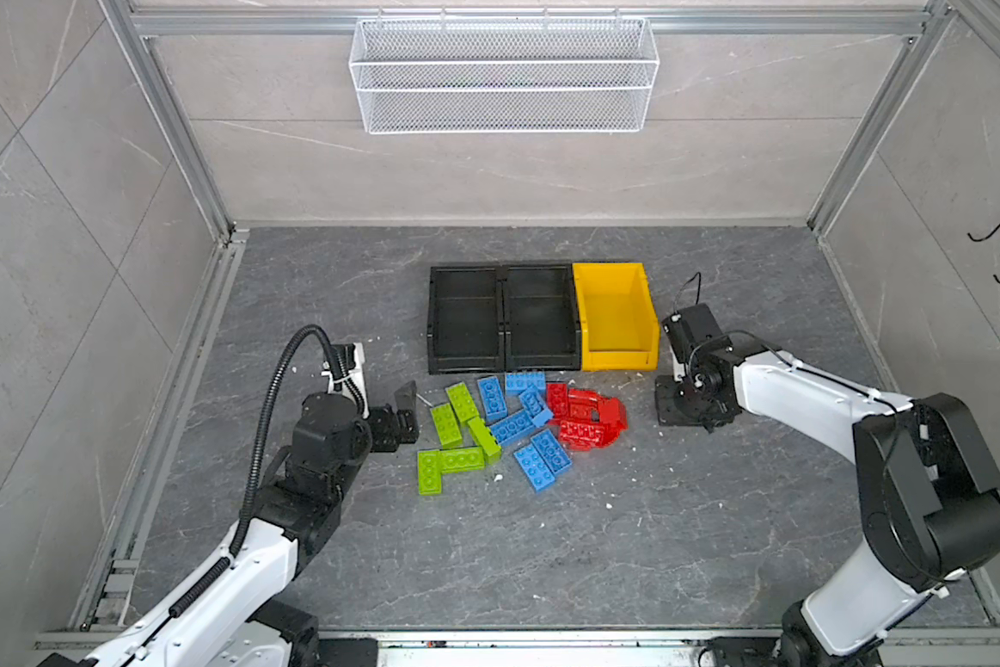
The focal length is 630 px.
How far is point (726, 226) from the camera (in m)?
1.24
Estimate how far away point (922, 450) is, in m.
0.52
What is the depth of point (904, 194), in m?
1.04
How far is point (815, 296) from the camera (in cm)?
112.9
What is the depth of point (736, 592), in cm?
81.3
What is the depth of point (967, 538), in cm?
46.9
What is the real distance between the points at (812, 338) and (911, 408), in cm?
58.9
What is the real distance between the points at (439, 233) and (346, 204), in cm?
19.5
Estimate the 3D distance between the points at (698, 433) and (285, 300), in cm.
73.3
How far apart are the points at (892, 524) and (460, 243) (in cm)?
85.2
